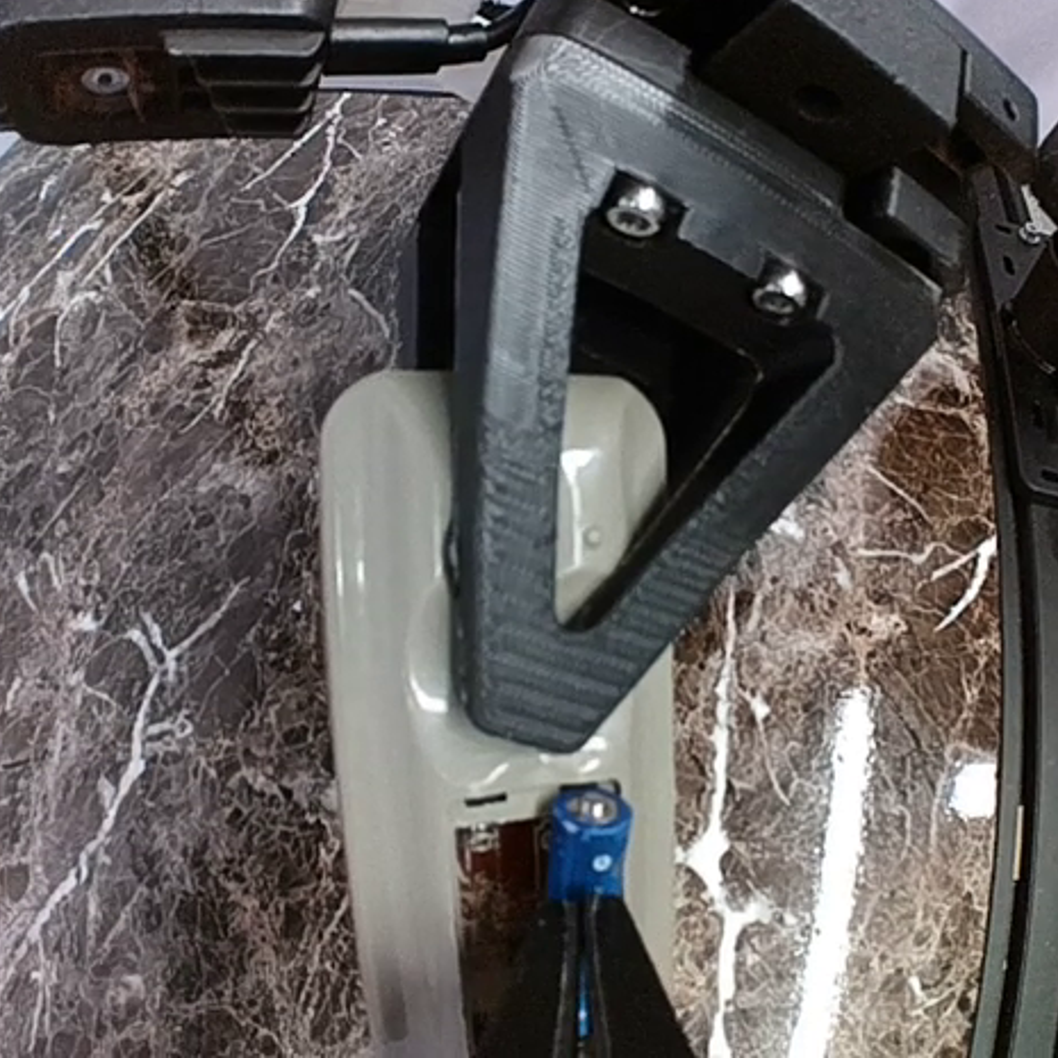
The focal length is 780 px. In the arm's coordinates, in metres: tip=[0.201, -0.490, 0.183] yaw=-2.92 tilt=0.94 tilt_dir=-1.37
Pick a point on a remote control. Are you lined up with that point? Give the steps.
Remote control: at (392, 720)
Spot straight below the gripper: (584, 928)
Error right in the image ≈ -0.023 m
Error up in the image ≈ 0.025 m
Image right, in the arm's axes = (cos(yaw), sin(yaw)) = (cos(-2.92), sin(-2.92)) = (-0.976, -0.220)
Image up, in the arm's axes = (-sin(yaw), cos(yaw)) = (0.220, -0.976)
Move = error right × image right + error up × image up = -0.023 × (-0.976, -0.220) + 0.025 × (0.220, -0.976) = (0.028, -0.019) m
New position = tip + move = (0.201, -0.490) + (0.028, -0.019) = (0.229, -0.509) m
Length of the move = √(0.028² + (-0.019)²) = 0.034 m
Lined up (within 0.02 m)? 0.034 ≥ 0.02, so no
